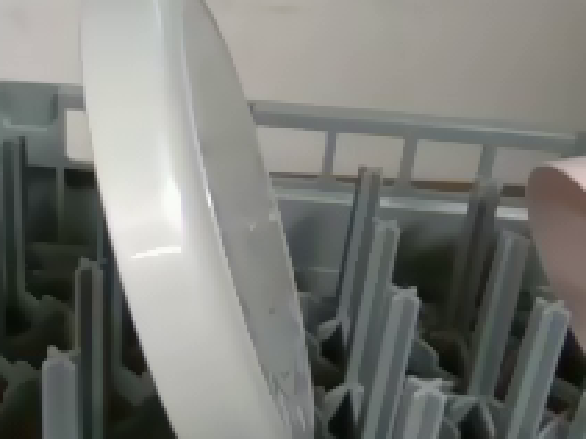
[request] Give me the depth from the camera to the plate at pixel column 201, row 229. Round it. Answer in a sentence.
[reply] The camera is 22 cm from the plate at pixel column 201, row 229.
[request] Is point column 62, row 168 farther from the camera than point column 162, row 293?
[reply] Yep
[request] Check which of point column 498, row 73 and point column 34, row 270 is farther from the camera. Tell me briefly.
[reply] Farther: point column 498, row 73
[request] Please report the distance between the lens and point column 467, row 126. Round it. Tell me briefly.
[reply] Looks like 45 cm.
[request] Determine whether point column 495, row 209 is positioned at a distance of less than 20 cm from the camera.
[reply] Nope
